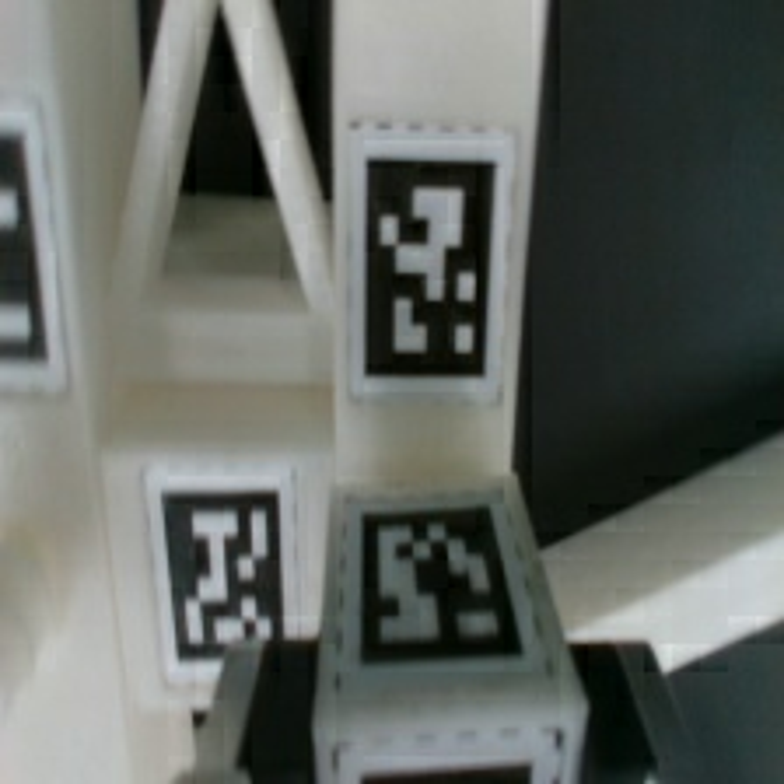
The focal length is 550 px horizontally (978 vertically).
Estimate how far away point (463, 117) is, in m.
0.080
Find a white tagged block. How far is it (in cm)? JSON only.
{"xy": [225, 540], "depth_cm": 9.7}
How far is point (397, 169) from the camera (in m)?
0.082
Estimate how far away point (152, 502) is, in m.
0.094
